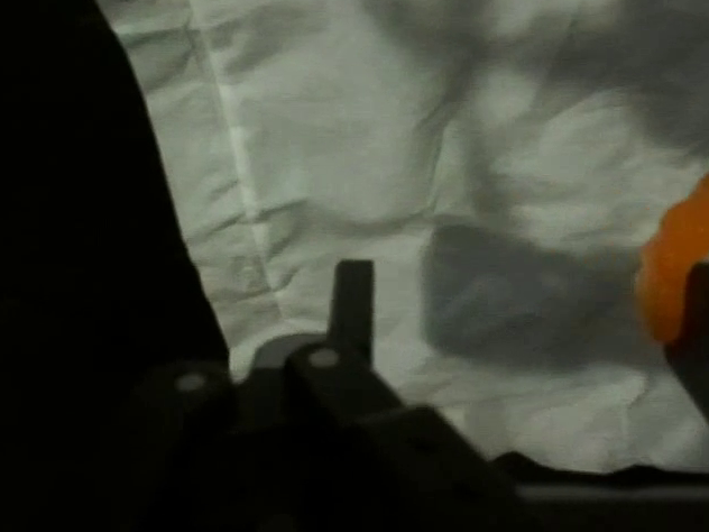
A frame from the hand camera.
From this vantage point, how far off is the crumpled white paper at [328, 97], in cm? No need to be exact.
19 cm
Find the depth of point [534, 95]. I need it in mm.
182 mm
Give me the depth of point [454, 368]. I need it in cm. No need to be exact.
23 cm
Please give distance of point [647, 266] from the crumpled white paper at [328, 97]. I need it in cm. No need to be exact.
9 cm
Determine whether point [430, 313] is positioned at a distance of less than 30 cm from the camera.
yes
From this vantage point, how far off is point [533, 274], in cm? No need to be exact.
21 cm
